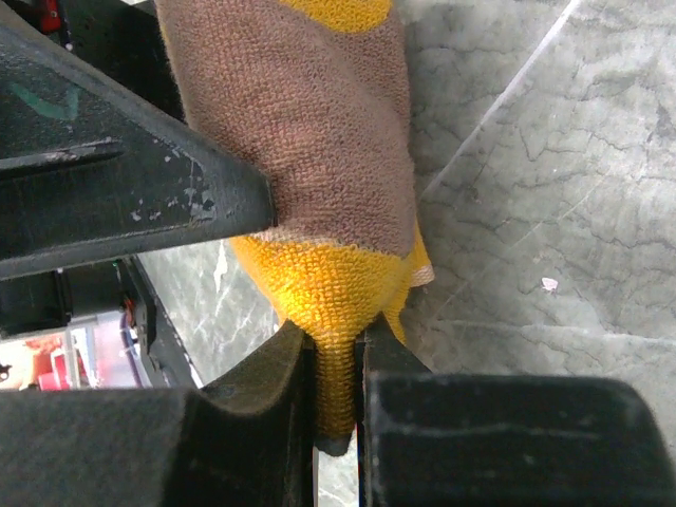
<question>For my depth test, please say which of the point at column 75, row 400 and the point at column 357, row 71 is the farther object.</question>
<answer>The point at column 357, row 71</answer>
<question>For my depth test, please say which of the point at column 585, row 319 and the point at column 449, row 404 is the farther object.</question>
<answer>The point at column 585, row 319</answer>
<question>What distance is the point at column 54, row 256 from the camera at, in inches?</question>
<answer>4.1 inches</answer>
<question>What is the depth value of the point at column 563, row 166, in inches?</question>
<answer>4.5 inches</answer>
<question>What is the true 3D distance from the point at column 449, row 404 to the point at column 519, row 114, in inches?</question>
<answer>4.4 inches</answer>
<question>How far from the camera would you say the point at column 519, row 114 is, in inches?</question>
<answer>4.9 inches</answer>
